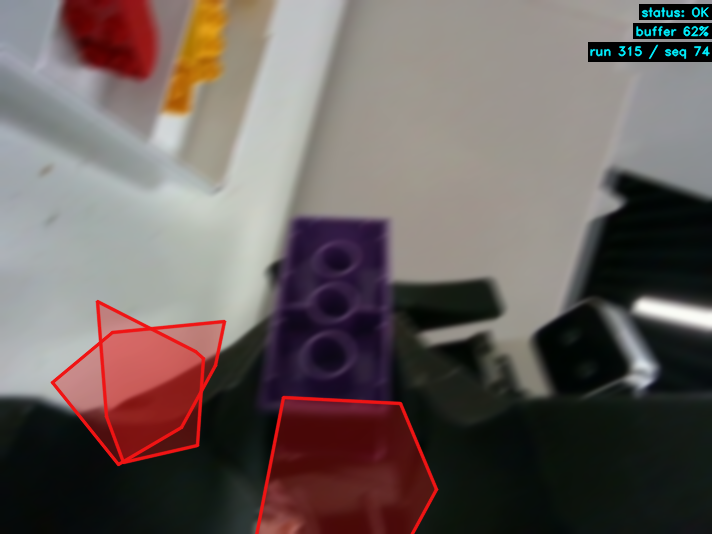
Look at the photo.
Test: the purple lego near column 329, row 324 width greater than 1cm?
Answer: Yes
